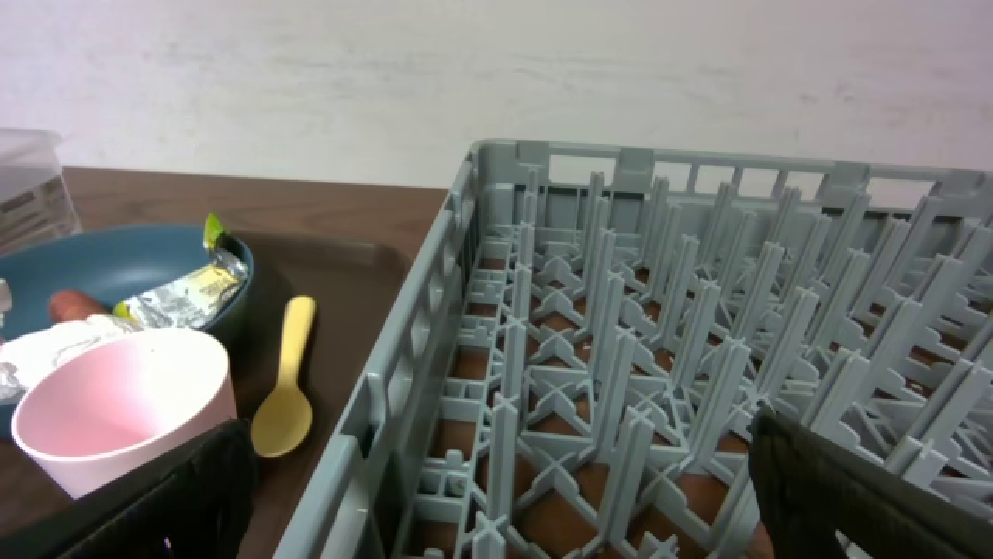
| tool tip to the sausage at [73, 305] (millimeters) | 382 |
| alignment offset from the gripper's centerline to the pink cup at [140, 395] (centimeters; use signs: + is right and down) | [-17.2, 8.2] |
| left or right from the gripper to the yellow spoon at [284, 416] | left |
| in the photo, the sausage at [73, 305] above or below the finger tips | above |
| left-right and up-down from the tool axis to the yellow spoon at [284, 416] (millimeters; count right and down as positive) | [-122, 126] |
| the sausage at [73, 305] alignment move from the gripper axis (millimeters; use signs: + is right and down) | [-290, 90] |
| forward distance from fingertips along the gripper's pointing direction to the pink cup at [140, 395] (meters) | 0.124 |
